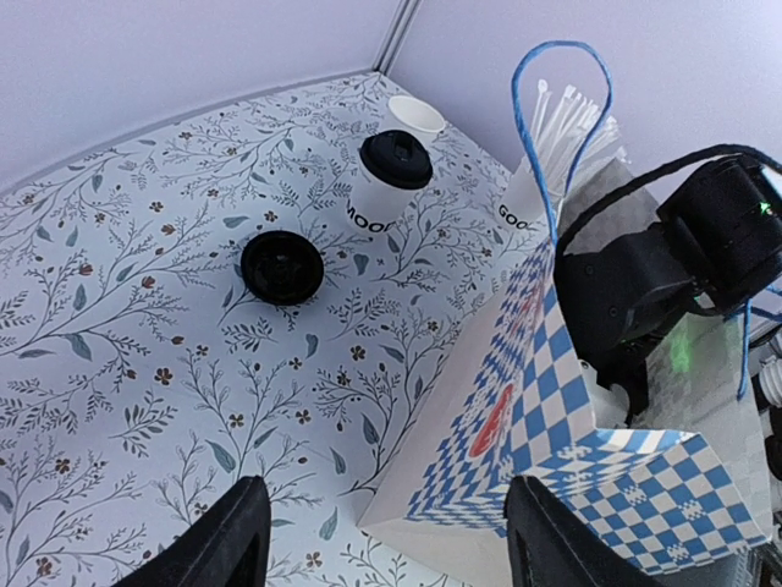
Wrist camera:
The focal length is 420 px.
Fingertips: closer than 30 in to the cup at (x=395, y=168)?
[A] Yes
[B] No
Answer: A
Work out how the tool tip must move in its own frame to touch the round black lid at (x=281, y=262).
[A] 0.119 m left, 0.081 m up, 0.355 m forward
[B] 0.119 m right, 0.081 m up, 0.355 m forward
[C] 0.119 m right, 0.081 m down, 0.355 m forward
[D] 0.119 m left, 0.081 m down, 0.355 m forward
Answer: D
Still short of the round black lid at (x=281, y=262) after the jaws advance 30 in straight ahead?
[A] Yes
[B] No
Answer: B
